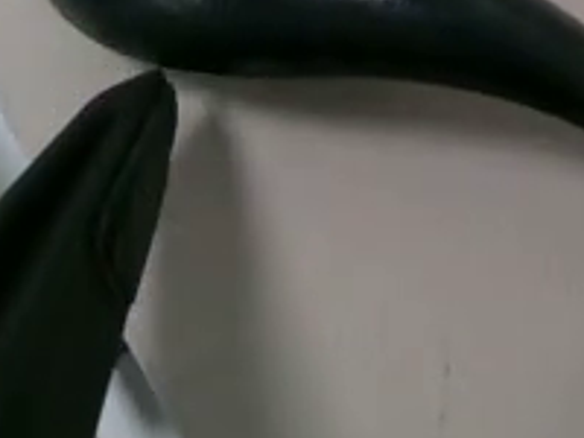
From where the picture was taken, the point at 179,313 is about 0.133 m away.
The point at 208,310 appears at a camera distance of 0.132 m.
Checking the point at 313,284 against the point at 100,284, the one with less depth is the point at 100,284.
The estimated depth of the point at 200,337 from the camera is 0.132 m.
